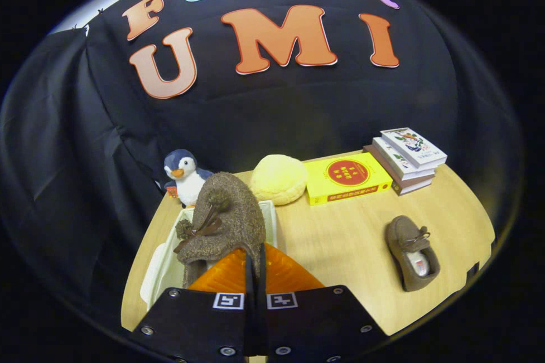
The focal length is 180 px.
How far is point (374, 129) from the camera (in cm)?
65.0
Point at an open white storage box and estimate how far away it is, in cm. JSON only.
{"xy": [162, 265], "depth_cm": 22.3}
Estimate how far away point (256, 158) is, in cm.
77.5
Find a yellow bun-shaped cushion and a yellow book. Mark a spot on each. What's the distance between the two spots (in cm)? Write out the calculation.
Yellow bun-shaped cushion: at (278, 179), depth ≈ 46.4 cm
Yellow book: at (347, 178), depth ≈ 49.6 cm
Offset in the image plane ≈ 21.5 cm
Depth offset = 49.6 − 46.4 = 3.2 cm
Distance = √(offset in the image plane² + depth offset²) = √(21.5² + 3.2²) = 21.7 cm
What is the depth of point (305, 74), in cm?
54.1
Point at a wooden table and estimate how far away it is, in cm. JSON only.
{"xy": [341, 246], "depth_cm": 35.7}
